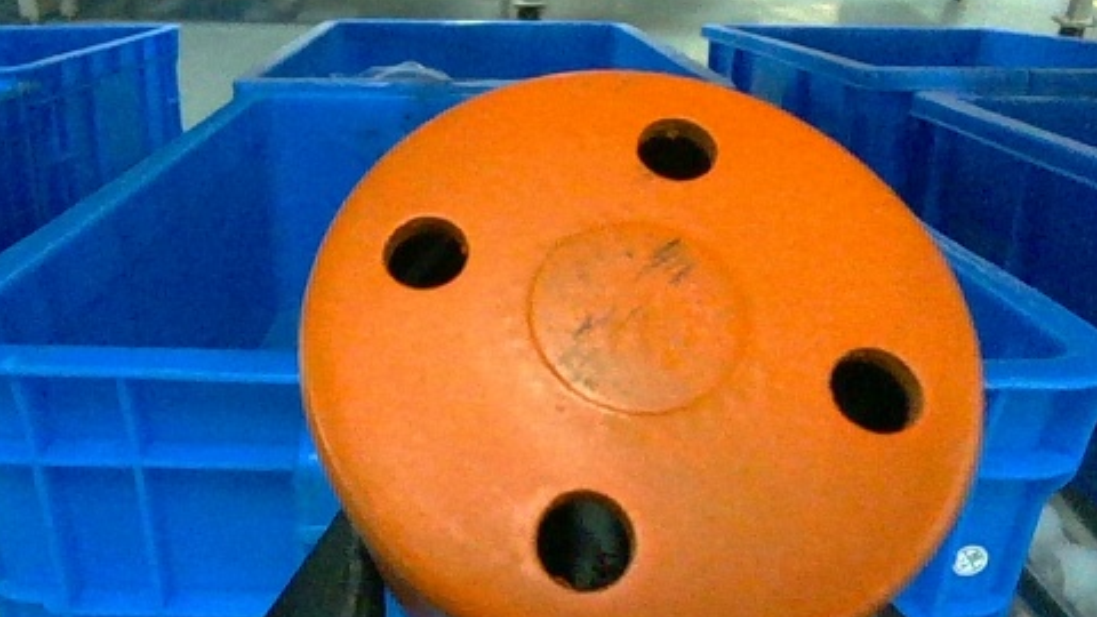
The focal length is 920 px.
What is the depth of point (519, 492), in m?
0.060
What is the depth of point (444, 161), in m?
0.069
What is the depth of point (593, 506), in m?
0.061
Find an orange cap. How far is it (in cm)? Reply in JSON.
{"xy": [643, 375], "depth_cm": 6.2}
